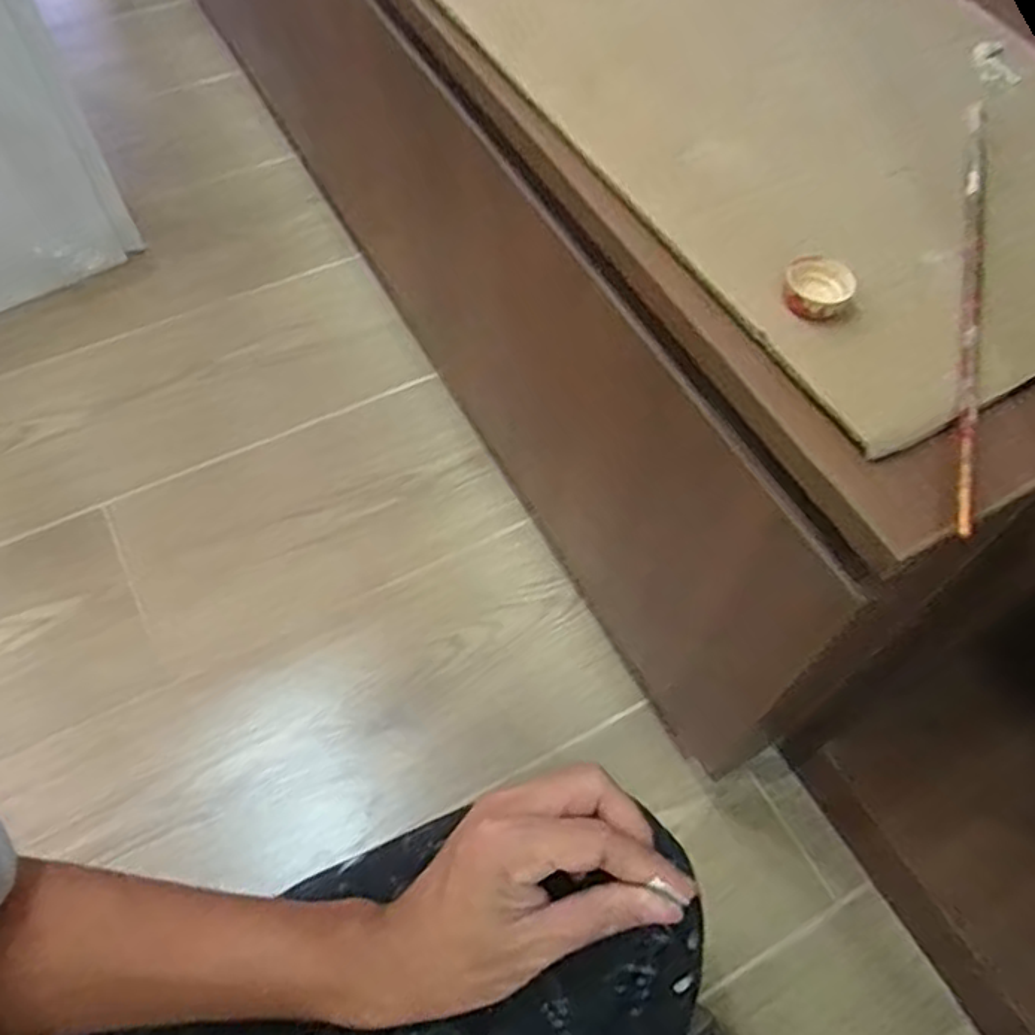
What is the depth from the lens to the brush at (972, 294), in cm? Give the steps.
Opposite edges: (978, 101), (964, 537)
True span across the view ≈ 20.5 cm
Apparent span = √((978 - 964)² + (537 - 101)²) = 436 px
Focal length ≈ 840 px
Depth = focal length × true span / apparent span = 840 × 20.5 / 436 = 39.5 cm
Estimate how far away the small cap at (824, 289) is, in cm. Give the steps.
Opposite edges: (782, 289), (857, 289)
True span across the view ≈ 3.4 cm
Apparent span = 857 - 782 = 75 px
Depth = focal length × true span / apparent span = 840 × 3.4 / 75 = 38.1 cm
